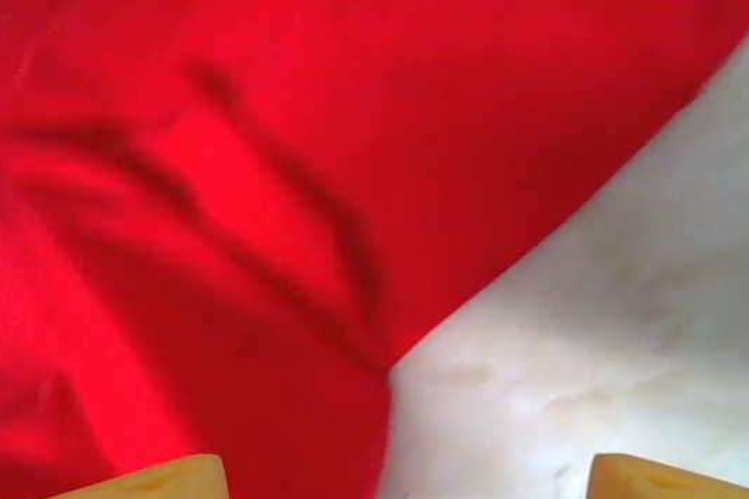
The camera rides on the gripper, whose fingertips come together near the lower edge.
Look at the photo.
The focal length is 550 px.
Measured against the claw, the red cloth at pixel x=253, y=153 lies left.
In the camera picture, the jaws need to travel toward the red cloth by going up.
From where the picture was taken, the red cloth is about 20.2 centimetres away.
